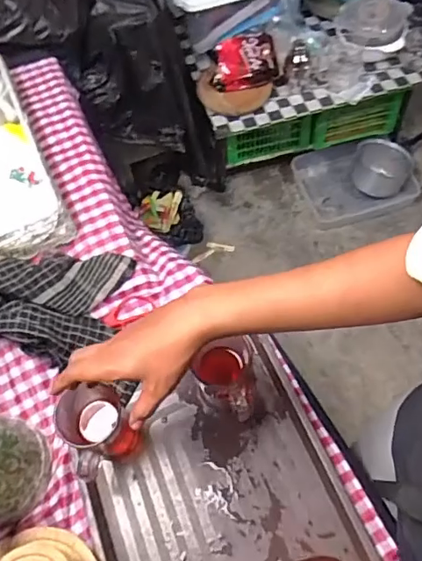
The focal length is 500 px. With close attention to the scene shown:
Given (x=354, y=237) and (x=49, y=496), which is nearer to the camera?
(x=49, y=496)

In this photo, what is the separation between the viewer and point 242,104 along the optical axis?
1.409m

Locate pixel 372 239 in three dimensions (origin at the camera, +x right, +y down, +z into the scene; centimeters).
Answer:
(56.7, -14.5, 176.5)

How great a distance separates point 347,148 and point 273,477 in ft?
4.727

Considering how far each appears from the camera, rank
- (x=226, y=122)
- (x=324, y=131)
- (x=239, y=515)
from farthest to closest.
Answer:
(x=324, y=131) > (x=226, y=122) > (x=239, y=515)

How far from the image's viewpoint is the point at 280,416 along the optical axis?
71.1 cm

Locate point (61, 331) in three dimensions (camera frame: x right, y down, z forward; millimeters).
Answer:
(-214, 73, 730)

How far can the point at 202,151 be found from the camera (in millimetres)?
1611

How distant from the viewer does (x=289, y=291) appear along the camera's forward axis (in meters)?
0.458

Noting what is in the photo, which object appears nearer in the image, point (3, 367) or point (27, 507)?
point (27, 507)

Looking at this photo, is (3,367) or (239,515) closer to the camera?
(239,515)

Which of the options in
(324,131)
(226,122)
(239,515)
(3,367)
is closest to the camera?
(239,515)

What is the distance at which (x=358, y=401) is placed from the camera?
1.456m

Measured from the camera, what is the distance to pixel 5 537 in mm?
649

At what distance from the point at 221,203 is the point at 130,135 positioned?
1.832 ft

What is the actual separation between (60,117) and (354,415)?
1.097 metres

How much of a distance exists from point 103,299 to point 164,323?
32.7 cm

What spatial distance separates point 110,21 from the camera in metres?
1.040

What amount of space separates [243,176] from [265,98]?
410 mm

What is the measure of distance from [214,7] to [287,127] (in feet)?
1.441

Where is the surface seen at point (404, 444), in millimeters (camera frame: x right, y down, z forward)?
(195, 166, 522)

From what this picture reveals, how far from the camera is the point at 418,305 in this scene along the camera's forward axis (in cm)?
44.8

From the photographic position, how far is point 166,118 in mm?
1332
